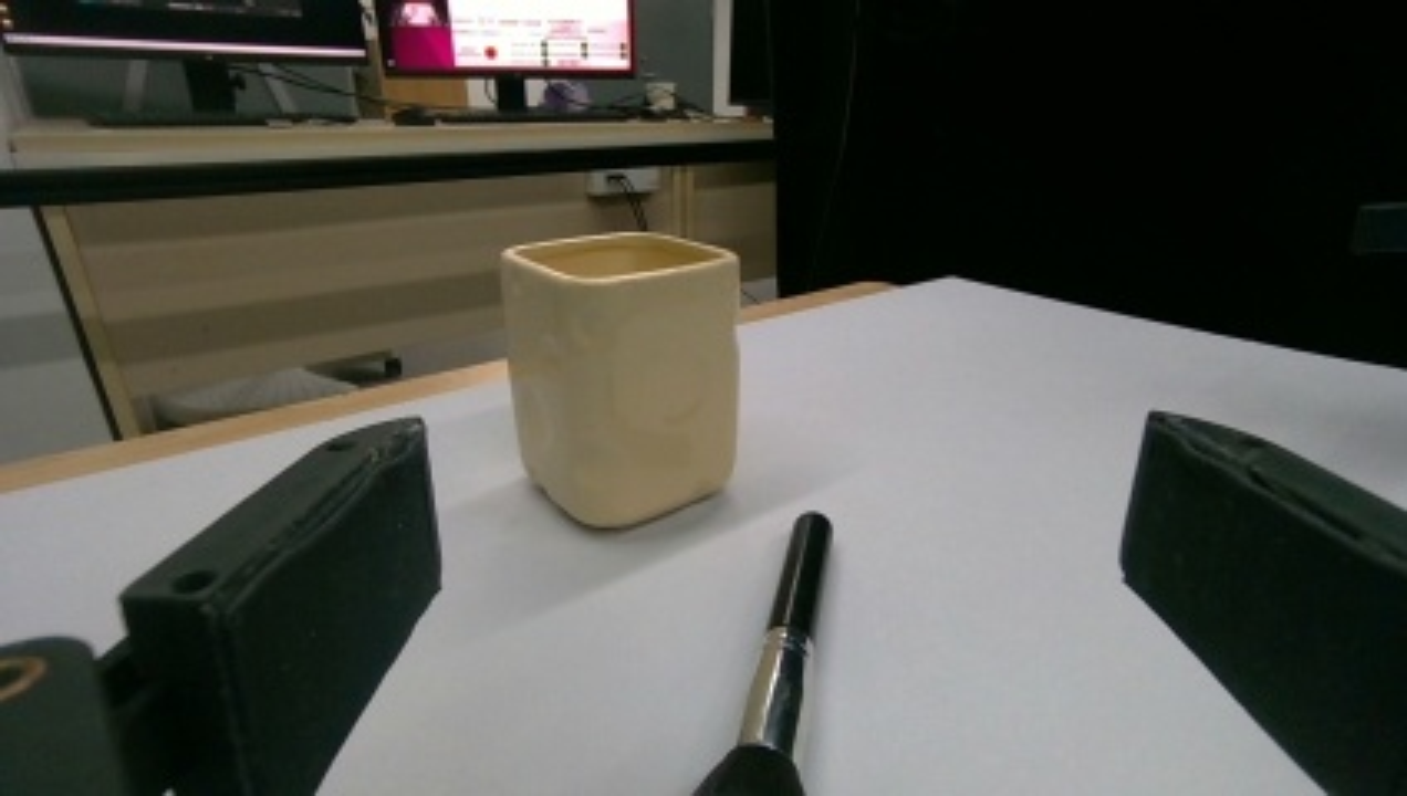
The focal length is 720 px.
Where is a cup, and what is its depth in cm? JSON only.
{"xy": [618, 300], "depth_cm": 26.6}
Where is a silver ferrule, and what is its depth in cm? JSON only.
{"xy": [774, 721], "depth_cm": 19.5}
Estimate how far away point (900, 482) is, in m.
0.352
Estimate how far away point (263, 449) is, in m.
0.385
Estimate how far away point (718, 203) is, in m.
1.828
